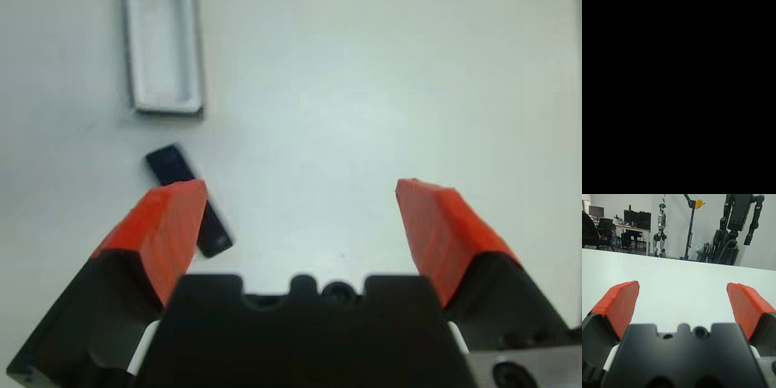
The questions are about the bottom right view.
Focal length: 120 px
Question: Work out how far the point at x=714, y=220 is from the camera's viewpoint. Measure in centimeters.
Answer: 296.6 cm

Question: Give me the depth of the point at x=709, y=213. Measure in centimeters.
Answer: 291.8 cm

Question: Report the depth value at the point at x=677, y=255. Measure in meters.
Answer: 3.331 m

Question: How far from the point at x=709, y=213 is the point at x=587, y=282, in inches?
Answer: 130.0 in

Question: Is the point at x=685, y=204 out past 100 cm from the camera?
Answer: Yes

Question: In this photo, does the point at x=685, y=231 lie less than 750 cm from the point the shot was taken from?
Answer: Yes

